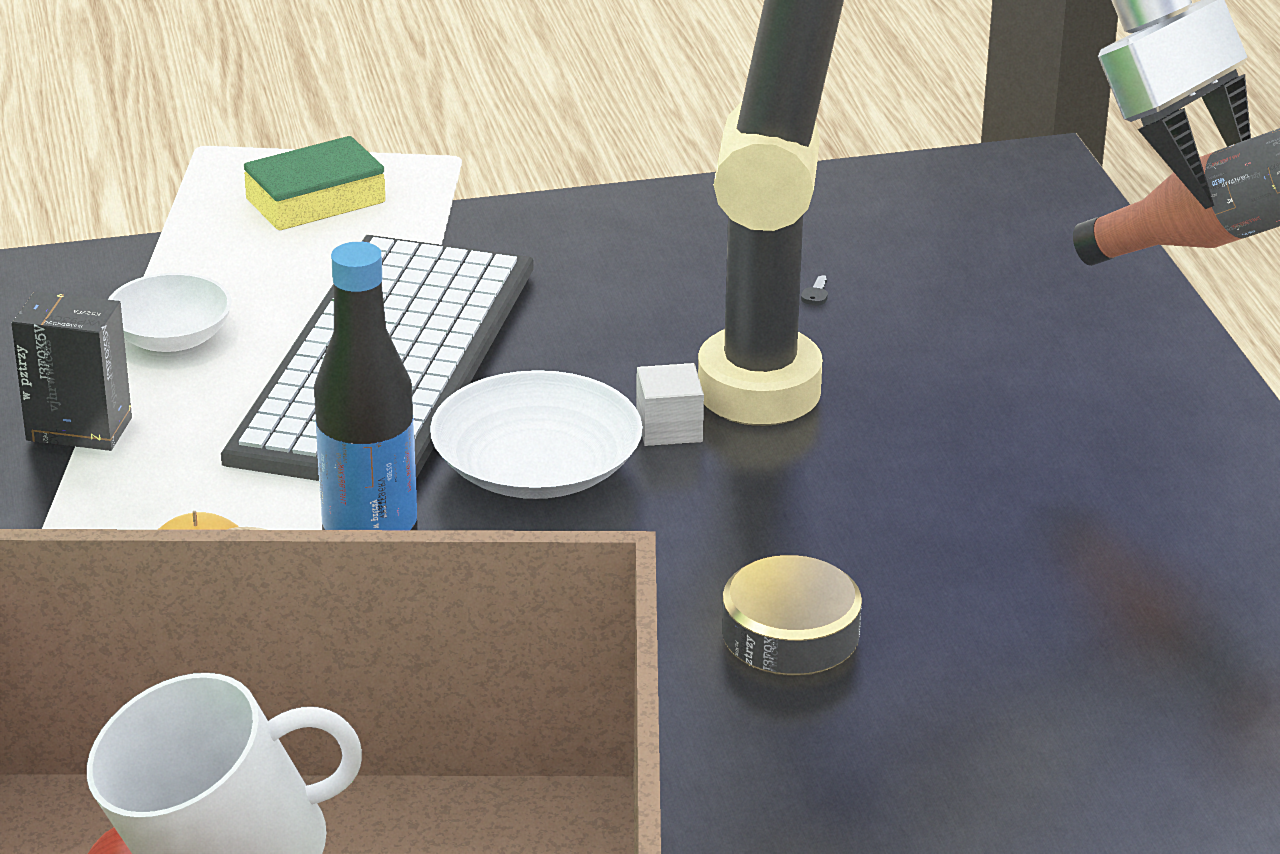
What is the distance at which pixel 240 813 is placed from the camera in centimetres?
148.2

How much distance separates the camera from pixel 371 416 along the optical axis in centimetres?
182.5

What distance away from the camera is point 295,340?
2.13 m

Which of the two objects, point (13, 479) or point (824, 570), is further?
point (13, 479)

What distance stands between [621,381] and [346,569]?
48.1 cm

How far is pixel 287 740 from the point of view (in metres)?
1.74

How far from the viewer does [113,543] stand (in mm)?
1661

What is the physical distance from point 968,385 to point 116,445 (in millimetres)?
589

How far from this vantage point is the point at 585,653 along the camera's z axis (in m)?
1.71

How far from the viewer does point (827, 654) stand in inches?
72.12

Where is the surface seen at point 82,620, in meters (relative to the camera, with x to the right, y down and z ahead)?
(-0.312, 0.108, 1.690)

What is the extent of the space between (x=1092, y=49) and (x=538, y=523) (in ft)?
5.79

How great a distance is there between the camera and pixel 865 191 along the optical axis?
234.6cm

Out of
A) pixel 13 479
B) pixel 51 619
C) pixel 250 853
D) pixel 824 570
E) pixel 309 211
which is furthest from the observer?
pixel 309 211

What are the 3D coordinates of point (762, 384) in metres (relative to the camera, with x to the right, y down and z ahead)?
(0.083, -0.029, 2.050)

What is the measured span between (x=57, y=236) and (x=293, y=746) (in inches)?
83.48

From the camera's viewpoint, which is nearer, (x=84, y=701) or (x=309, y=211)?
(x=84, y=701)
